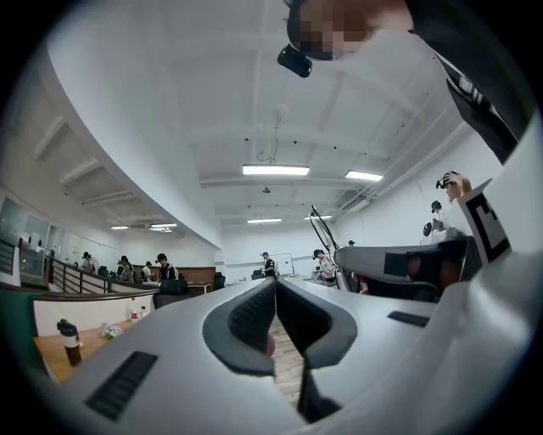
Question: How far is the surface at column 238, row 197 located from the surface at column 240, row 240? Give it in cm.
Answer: roughly 211.5 centimetres

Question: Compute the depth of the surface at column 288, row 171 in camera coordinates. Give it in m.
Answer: It's about 2.136 metres away.

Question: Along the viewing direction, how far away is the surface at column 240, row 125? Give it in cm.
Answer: 204.1 centimetres.

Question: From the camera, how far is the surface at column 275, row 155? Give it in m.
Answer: Around 2.668 metres.

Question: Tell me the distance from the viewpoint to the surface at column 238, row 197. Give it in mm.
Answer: 3999 millimetres or so.

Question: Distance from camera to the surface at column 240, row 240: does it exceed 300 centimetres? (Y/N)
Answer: Y

